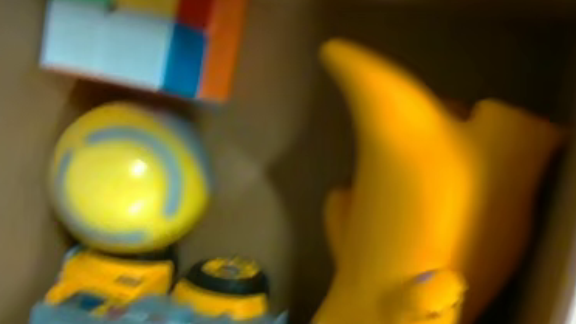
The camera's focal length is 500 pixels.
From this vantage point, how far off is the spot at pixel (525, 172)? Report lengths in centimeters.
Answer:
13.3 centimetres.
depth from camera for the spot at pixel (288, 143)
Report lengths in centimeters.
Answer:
21.8 centimetres.
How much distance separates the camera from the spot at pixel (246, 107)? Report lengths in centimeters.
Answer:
22.5 centimetres.
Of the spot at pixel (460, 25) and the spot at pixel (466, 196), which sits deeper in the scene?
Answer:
The spot at pixel (460, 25).
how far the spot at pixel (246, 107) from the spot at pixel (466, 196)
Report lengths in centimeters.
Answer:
11.9 centimetres.
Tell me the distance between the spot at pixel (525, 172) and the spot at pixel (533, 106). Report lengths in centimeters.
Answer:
6.1 centimetres.
